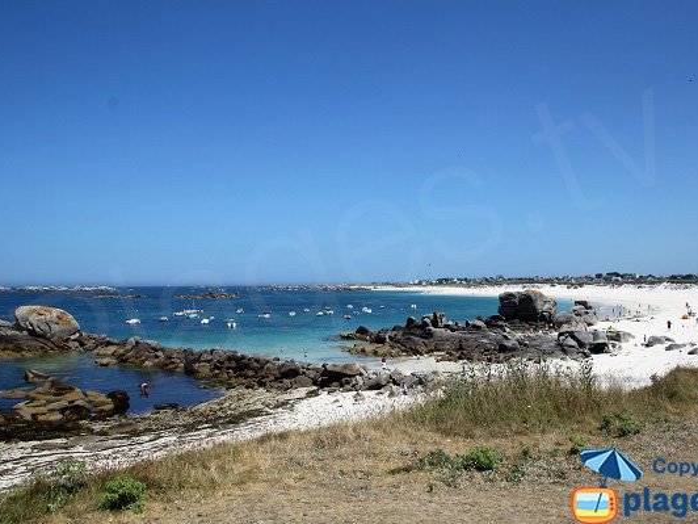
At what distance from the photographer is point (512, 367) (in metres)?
13.3

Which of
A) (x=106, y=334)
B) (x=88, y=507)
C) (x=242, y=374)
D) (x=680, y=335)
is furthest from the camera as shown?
(x=106, y=334)

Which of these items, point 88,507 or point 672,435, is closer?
point 88,507

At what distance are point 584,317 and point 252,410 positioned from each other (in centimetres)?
4232

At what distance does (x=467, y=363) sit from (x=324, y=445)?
72.0 ft

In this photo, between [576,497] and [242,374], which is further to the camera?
[242,374]

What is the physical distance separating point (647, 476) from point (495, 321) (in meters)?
44.3

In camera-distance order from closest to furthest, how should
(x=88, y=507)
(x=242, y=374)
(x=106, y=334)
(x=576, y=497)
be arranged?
(x=576, y=497), (x=88, y=507), (x=242, y=374), (x=106, y=334)

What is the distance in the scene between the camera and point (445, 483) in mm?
7720

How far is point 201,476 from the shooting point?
8.47 meters

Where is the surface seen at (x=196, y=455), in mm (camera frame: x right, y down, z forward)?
(-2776, 3515, 9935)

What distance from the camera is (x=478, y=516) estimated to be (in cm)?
634

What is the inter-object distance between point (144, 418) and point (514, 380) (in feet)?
44.6

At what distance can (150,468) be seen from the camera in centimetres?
902

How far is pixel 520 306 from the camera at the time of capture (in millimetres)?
53510

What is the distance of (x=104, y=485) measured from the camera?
832 centimetres

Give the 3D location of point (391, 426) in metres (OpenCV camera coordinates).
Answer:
(0.92, 3.53, 11.59)

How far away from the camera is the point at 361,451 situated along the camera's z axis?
985 centimetres

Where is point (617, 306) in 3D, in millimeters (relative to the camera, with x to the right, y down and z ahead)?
(38972, 6524, 77355)

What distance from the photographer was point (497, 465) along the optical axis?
27.6ft

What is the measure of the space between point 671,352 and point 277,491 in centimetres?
2497

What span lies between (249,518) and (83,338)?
4387cm
